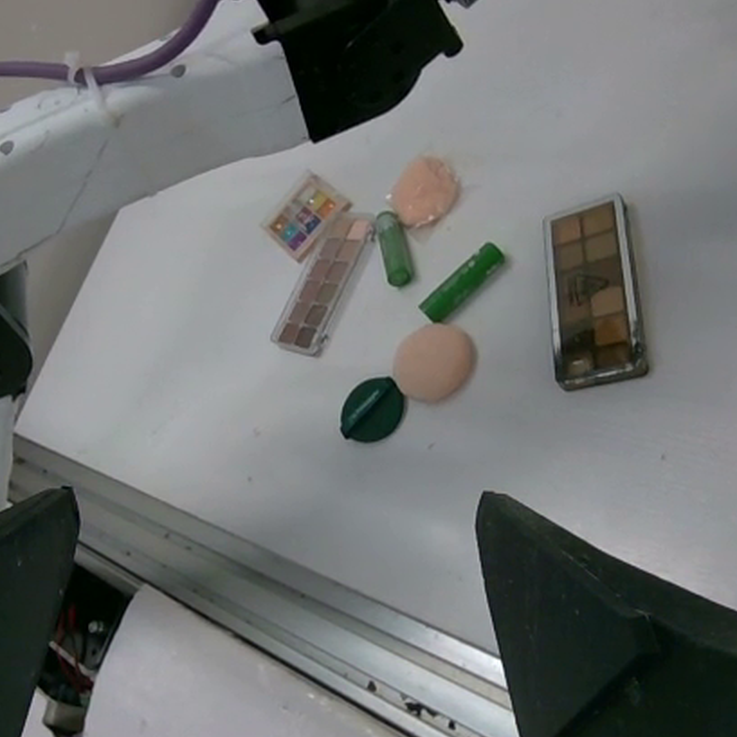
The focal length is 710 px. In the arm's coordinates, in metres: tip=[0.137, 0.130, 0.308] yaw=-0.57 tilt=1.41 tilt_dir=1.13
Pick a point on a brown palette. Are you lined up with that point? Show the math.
Brown palette: pixel (599, 345)
Going straight down, the gripper lands at: (646, 675)
Gap right in the picture ≈ 0.013 m (measured in the arm's xy plane; from this camera angle, the point appears left of the landing spot)
Gap up in the picture ≈ 0.190 m
Picture right, in the arm's axes = (cos(yaw), sin(yaw)) = (cos(-0.57), sin(-0.57)) = (0.842, -0.540)
Picture up, in the arm's axes = (-sin(yaw), cos(yaw)) = (0.540, 0.842)
Move = gap right × picture right + gap up × picture up = 0.013 × (0.842, -0.540) + 0.190 × (0.540, 0.842) = (0.114, 0.153) m
New position = tip + move = (0.137, 0.130) + (0.114, 0.153) = (0.251, 0.283) m
Length of the move = √(0.114² + 0.153²) = 0.191 m
Lined up (within 0.02 m)? 0.191 ≥ 0.02, so no
